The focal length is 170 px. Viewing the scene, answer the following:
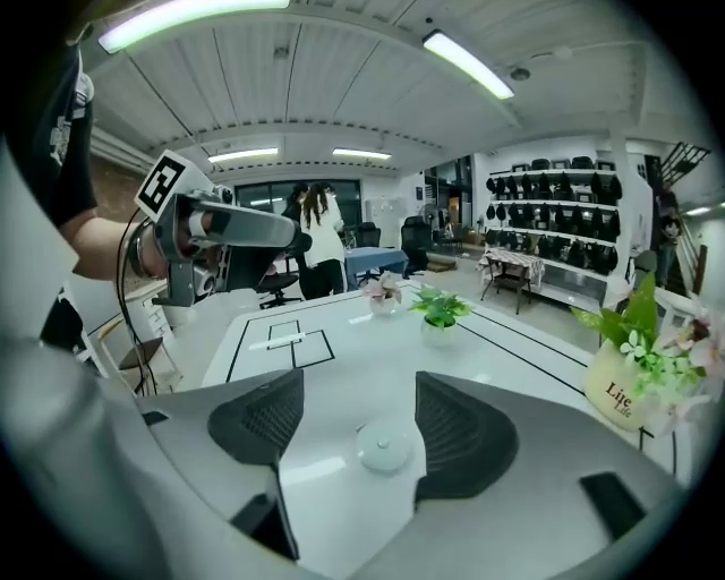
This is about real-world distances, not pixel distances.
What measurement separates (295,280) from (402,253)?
56.86 inches

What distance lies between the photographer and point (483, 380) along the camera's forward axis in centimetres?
18.6

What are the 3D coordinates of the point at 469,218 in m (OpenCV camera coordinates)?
(4.185, -2.666, 5.658)

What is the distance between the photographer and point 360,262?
161.2cm

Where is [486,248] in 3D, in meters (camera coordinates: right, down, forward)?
(2.202, -0.678, 2.558)

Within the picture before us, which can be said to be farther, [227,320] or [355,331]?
[227,320]

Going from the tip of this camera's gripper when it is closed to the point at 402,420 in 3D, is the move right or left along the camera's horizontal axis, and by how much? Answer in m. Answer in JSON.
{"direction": "right", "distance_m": 0.053}

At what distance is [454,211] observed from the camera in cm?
546.1

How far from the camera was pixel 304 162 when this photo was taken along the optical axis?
3728 millimetres

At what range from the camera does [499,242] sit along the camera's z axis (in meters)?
2.31

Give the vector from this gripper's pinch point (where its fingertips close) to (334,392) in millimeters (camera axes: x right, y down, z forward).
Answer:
(-27, 84, 94)

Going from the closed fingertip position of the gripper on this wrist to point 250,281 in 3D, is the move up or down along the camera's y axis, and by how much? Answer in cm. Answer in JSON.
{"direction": "up", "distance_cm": 6.1}

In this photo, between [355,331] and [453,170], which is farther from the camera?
[453,170]

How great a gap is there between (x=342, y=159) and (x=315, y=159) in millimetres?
702

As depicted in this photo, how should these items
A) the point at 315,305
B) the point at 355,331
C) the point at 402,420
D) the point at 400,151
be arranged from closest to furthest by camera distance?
the point at 402,420
the point at 355,331
the point at 315,305
the point at 400,151

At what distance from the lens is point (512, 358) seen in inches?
8.18

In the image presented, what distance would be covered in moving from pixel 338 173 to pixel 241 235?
5247 mm

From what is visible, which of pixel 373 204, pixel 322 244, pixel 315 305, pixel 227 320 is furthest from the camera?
pixel 373 204

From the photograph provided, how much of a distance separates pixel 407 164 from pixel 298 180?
3.07 metres

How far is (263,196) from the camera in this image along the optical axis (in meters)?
3.90

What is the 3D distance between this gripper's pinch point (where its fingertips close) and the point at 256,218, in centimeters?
14.7

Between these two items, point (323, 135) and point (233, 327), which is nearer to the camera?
point (233, 327)

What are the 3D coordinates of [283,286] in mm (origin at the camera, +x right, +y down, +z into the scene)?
(-993, -17, 2100)

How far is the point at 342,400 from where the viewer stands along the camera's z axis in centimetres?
18.9

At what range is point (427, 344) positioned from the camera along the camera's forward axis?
0.909 ft

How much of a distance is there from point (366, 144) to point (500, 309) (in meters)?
3.86

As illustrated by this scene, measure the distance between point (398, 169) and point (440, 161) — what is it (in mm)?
1406
